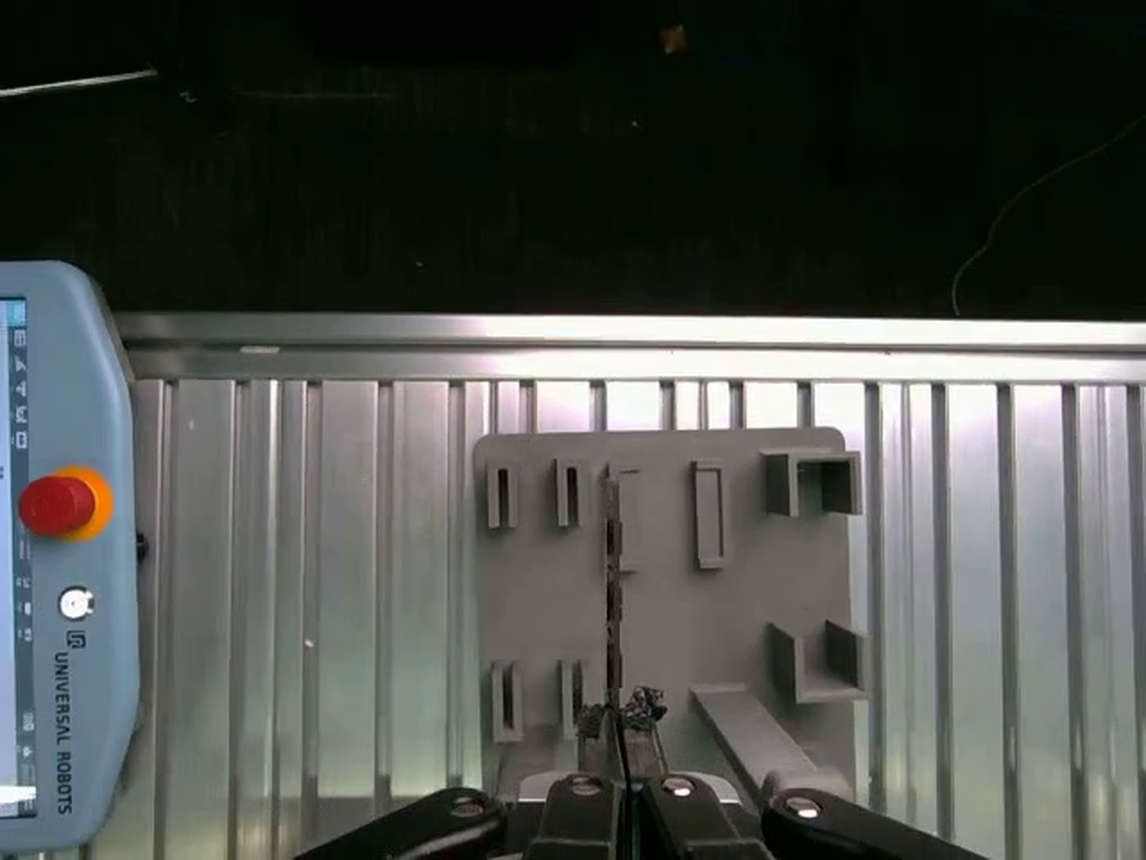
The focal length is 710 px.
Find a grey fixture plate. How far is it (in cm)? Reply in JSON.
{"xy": [733, 626], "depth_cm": 39.2}
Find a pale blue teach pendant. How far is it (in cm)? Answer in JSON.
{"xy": [65, 592], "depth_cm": 34.9}
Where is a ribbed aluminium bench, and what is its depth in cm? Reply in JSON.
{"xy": [360, 592], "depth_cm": 39.2}
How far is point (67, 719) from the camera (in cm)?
34.8
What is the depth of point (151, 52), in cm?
109.7
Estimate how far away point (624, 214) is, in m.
1.252
